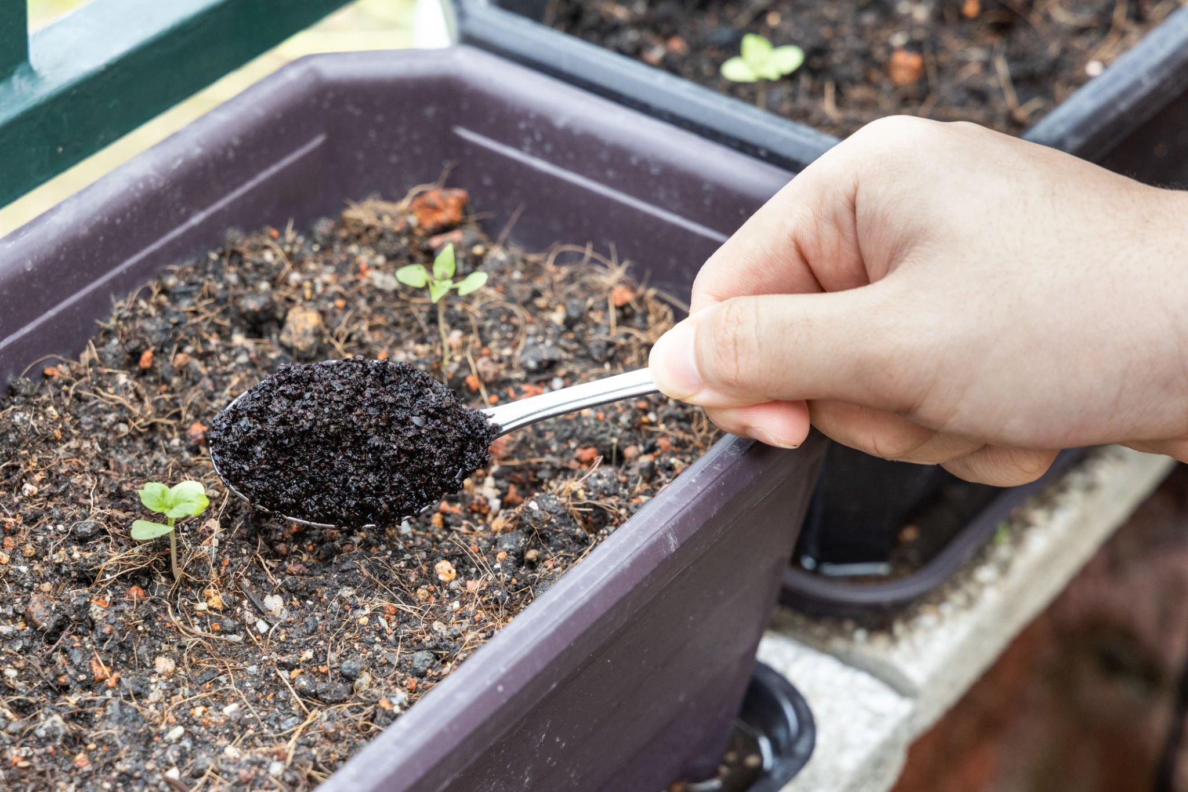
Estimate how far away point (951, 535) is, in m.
0.750
